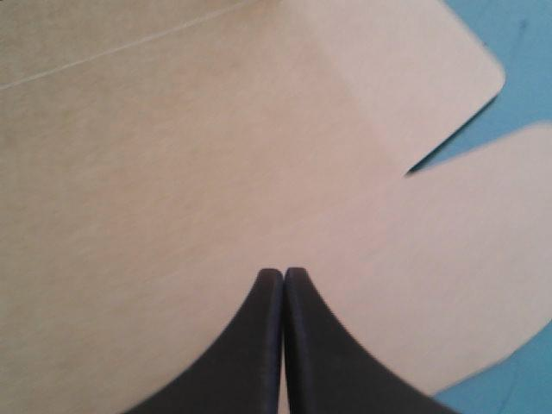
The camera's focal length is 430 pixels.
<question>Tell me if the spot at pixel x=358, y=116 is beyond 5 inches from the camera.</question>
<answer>yes</answer>
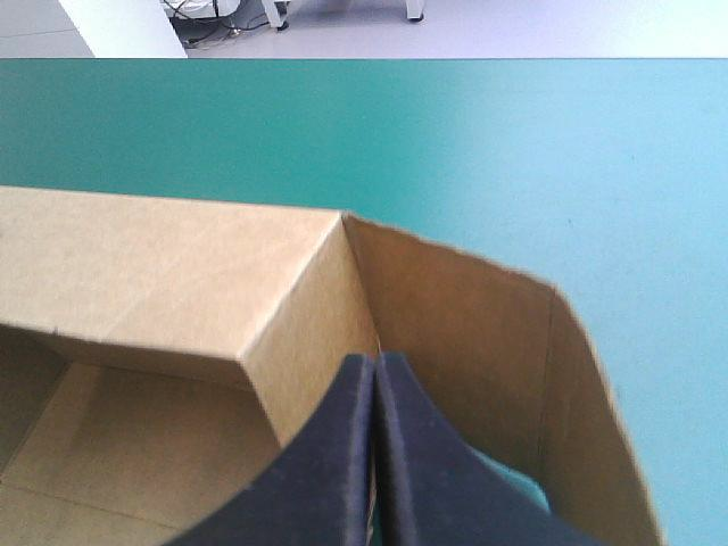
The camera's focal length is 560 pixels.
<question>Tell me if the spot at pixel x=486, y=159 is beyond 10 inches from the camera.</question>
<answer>yes</answer>
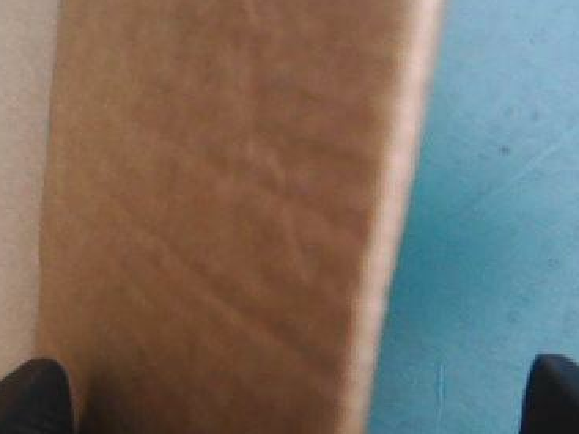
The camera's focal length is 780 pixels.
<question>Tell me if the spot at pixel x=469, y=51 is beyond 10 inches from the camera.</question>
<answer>no</answer>
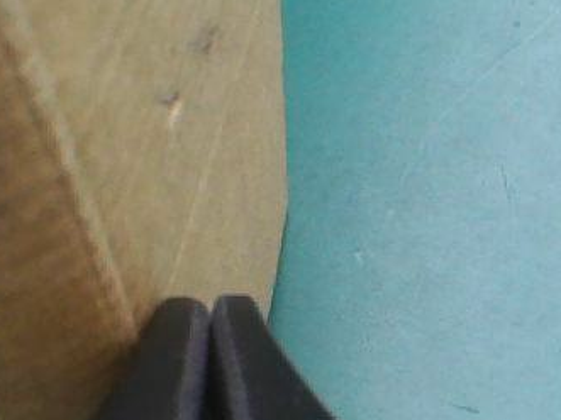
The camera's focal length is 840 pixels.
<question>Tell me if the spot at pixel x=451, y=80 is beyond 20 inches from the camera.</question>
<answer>no</answer>
